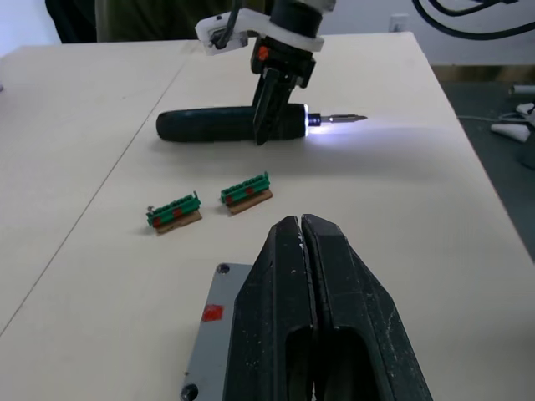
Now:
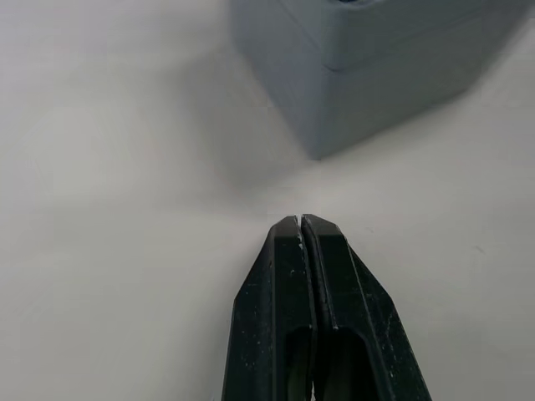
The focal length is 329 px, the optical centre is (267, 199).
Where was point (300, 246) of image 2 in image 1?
on the gripper
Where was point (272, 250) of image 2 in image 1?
on the gripper
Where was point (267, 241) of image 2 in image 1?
on the gripper
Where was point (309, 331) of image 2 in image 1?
on the gripper
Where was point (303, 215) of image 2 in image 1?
on the gripper
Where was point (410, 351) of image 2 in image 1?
on the gripper
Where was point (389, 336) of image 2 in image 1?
on the gripper
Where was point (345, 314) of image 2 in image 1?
on the gripper
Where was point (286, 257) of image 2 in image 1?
on the gripper
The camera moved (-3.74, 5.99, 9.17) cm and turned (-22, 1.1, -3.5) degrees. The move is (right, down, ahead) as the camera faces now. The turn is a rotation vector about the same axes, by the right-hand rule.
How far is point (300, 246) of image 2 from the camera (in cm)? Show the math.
In image 1: it moves with the camera, so can't triangulate
Estimated depth ≈ 7.2 cm
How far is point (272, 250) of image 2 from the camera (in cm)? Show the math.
In image 1: it moves with the camera, so can't triangulate
Estimated depth ≈ 7.1 cm
